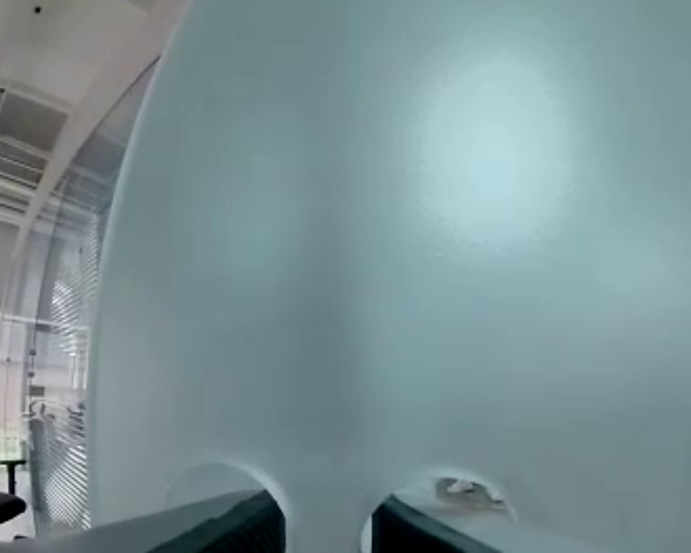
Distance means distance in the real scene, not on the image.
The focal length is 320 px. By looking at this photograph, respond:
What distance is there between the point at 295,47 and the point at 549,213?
0.57 m

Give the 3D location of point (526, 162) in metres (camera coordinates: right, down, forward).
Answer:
(0.206, -0.136, 0.338)

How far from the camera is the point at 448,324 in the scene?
32.8cm

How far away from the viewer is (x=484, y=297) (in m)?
0.32

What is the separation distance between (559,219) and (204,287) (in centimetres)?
50.3

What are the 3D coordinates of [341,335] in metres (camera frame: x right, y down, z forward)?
(-0.005, 0.070, 0.375)

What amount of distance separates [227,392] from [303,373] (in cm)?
13.3

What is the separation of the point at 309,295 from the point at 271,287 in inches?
2.52

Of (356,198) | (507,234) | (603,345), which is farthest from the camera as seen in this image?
(356,198)

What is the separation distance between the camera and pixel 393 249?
38.2cm

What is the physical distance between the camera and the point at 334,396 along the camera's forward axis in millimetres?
356

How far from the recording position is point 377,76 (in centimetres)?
47.5

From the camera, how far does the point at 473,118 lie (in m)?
0.38

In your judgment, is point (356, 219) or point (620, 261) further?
point (356, 219)

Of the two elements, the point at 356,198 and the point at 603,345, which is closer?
the point at 603,345

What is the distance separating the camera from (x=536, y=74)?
0.36 metres

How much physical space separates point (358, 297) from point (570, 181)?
0.28 meters

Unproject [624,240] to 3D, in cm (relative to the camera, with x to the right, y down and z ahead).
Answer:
(28.2, -4.6, 26.7)

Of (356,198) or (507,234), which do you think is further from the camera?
(356,198)

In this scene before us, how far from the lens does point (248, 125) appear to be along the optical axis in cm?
57.1

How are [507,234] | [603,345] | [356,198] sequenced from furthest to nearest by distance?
[356,198]
[507,234]
[603,345]

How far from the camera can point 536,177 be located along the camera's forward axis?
1.080ft

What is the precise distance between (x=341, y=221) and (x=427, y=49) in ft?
1.04
